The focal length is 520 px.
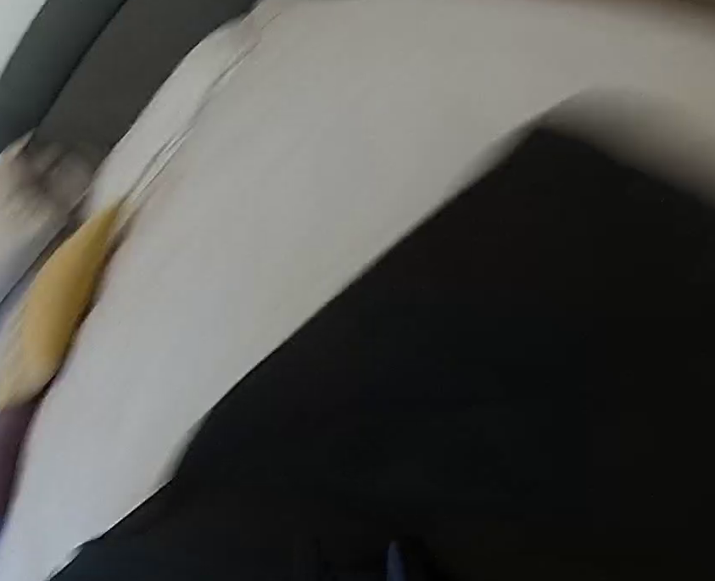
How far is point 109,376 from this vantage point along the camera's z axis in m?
0.488

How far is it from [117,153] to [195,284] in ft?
4.208

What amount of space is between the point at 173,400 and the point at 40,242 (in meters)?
1.230

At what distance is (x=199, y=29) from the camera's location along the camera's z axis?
58.22 inches

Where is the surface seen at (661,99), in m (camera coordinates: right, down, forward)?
(0.097, -0.069, 0.145)

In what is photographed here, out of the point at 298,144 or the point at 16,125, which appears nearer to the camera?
the point at 298,144

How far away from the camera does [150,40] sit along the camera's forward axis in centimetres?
147.3

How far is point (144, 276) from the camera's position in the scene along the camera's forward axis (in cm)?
57.9

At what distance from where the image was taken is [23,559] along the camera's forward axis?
501 mm

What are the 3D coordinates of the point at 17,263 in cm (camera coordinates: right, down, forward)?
(-93.3, -12.9, 123.9)

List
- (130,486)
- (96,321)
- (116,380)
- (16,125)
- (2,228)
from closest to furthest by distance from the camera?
(130,486) → (116,380) → (96,321) → (2,228) → (16,125)

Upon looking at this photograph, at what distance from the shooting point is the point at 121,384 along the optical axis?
0.432m

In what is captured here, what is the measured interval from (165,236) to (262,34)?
28.84 inches

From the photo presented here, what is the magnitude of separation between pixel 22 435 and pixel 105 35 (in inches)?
50.14

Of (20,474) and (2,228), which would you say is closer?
(20,474)

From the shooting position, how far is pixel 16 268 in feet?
4.090

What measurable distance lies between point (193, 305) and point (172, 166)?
0.661 metres

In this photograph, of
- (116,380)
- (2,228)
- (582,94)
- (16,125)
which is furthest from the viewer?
(16,125)

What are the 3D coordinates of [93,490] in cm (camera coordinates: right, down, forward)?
(-21.6, 15.1, 36.3)

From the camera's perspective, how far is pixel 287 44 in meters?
0.725

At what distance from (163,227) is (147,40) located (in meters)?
1.196

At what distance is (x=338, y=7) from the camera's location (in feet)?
2.038
